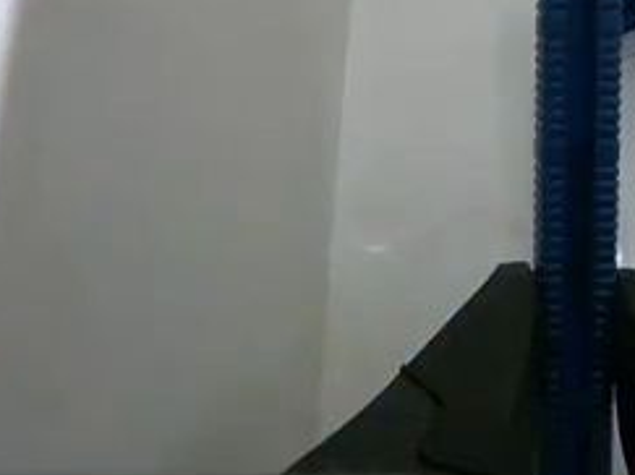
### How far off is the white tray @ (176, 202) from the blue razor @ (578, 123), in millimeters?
46 mm

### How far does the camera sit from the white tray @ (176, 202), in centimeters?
10 cm

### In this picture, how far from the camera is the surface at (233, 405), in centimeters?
11 cm

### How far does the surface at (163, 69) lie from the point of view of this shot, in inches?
4 in

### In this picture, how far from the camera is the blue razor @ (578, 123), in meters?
0.09 m

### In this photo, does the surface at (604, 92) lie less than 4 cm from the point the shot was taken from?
nope

